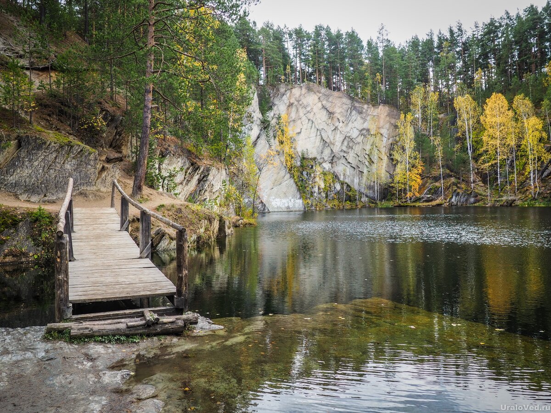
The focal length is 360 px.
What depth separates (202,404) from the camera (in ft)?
14.6

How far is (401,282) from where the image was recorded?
40.6 ft

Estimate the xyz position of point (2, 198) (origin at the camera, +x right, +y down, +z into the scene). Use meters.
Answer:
(-11.22, -0.35, 14.74)

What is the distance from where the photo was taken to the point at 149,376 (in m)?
5.15

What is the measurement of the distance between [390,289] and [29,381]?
969cm

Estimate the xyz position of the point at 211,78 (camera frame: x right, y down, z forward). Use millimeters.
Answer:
(-3283, -6626, 18516)

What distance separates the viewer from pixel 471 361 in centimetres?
602

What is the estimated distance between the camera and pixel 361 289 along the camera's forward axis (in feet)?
38.0

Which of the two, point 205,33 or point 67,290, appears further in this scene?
point 205,33

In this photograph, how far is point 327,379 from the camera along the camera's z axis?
5.29m

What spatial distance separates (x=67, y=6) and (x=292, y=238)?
84.1ft

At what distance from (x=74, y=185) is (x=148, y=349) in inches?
554

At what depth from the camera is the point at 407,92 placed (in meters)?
79.2

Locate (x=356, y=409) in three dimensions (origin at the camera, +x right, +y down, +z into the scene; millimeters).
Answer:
(1028, 2573, 4551)

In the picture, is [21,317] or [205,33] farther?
[205,33]

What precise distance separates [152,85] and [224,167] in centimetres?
1583

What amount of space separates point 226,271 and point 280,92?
60135 mm

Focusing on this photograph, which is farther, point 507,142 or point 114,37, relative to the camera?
point 507,142

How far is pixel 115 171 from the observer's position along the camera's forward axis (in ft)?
66.6

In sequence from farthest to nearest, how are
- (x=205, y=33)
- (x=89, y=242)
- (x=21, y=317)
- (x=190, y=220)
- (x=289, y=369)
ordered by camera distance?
1. (x=190, y=220)
2. (x=205, y=33)
3. (x=89, y=242)
4. (x=21, y=317)
5. (x=289, y=369)

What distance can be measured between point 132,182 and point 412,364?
1966 cm

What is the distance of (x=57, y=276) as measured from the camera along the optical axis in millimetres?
6508

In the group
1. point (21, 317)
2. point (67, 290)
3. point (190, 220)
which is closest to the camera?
point (67, 290)
